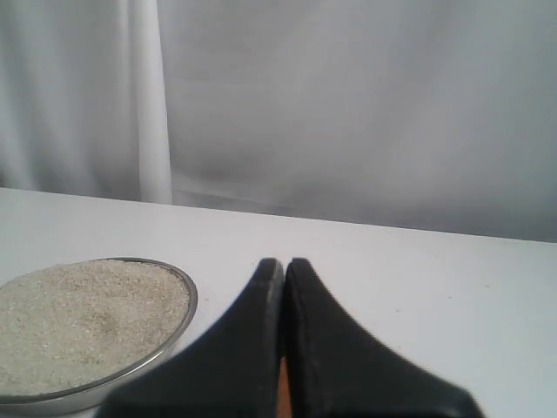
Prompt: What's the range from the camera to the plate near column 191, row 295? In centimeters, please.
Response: 46.6 cm

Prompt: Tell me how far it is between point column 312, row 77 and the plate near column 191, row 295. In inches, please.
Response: 18.7 in

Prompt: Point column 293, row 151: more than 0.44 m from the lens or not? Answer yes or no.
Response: yes

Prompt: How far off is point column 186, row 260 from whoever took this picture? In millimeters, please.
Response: 612 mm

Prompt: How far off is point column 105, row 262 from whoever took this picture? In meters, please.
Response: 0.529 m

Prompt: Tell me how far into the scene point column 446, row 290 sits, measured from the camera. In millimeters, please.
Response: 537 mm

